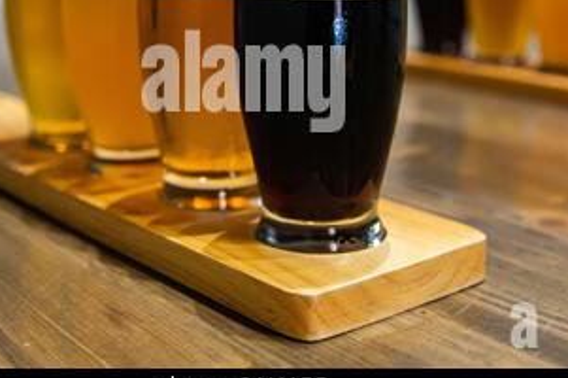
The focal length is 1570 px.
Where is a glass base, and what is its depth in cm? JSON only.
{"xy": [321, 237], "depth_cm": 60.2}
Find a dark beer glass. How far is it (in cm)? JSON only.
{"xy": [287, 135], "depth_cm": 59.4}
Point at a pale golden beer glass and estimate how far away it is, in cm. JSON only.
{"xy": [187, 129], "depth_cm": 65.1}
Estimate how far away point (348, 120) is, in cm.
59.0
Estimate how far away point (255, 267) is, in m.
0.583
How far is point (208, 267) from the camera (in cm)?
59.3
